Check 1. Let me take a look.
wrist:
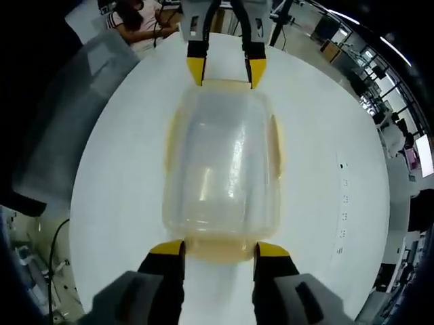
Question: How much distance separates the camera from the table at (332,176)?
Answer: roughly 25.0 cm

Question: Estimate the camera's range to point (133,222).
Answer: roughly 18.3 cm

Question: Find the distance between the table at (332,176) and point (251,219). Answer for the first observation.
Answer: roughly 22.6 cm

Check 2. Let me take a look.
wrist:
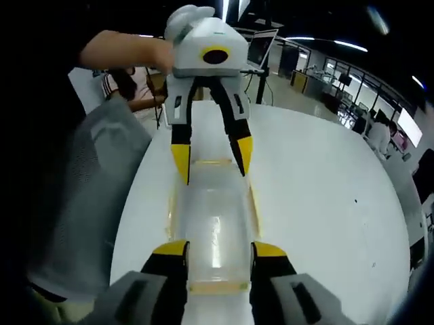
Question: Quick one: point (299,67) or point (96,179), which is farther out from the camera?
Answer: point (299,67)

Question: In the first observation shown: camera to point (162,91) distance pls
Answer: roughly 24.6 cm

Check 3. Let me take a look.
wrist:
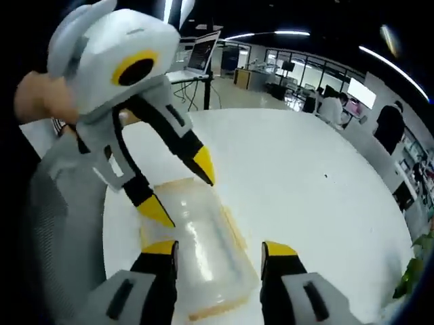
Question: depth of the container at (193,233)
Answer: roughly 22.2 cm

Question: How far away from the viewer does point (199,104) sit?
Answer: roughly 263.7 cm

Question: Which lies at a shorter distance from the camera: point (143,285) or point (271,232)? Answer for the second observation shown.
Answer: point (143,285)

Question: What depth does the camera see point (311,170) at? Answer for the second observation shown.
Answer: roughly 32.7 cm

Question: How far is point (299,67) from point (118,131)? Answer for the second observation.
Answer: roughly 646.1 cm

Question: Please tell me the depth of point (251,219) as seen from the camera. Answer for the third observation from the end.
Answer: roughly 20.6 cm

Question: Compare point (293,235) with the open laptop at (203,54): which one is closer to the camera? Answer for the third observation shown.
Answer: point (293,235)

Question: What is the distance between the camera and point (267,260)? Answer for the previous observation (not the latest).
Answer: roughly 7.7 cm

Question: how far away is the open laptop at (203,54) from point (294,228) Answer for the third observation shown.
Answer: roughly 77.7 cm

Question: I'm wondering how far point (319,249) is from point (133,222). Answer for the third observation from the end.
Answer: roughly 34.6 cm

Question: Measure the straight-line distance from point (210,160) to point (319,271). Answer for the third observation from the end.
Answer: roughly 32.6 cm

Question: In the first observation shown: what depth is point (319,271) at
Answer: roughly 19.4 cm

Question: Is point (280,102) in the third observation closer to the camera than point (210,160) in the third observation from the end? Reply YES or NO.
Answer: NO

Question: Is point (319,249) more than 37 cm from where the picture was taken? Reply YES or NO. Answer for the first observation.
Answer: NO

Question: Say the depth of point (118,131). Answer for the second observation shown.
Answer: roughly 26.8 cm

